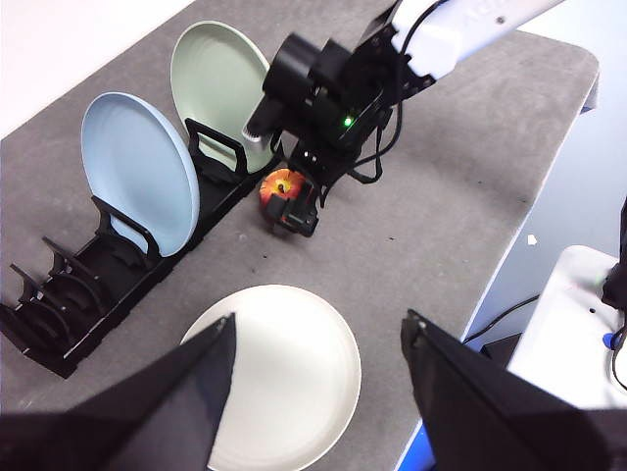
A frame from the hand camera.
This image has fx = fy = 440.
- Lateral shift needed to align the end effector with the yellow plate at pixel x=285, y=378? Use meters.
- It's 0.04 meters to the left.
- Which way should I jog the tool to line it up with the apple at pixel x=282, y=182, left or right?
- Going by the photo, left.
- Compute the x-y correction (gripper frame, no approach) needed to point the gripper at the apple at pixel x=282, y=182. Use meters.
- The gripper should go 0.05 meters to the left and 0.06 meters down.
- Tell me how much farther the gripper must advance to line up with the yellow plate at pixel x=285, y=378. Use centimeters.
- 28 centimeters ahead.
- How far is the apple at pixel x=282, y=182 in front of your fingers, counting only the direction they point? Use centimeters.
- 43 centimeters from the fingertips.
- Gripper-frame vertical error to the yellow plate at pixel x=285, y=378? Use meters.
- It's 0.24 meters down in the gripper's frame.
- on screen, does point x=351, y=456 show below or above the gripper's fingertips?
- Point x=351, y=456 appears below the gripper's fingertips in the photo.
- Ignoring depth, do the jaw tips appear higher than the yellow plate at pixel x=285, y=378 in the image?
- Yes.
